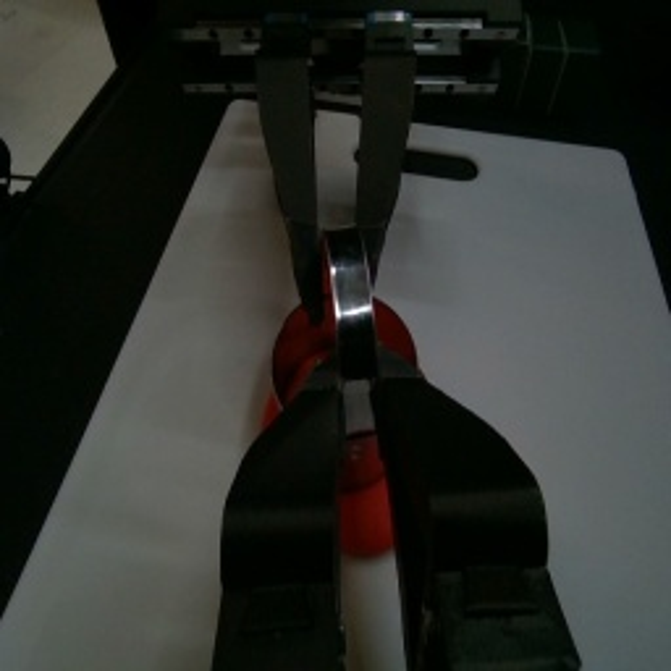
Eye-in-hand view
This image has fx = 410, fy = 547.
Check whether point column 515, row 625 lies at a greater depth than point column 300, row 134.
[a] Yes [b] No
b
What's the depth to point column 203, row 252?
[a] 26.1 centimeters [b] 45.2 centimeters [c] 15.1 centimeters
a
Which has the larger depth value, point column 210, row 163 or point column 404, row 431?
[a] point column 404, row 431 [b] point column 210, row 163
b
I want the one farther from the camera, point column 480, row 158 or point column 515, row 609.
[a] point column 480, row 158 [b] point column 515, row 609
a
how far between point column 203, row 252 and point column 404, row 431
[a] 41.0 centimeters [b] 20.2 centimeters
b
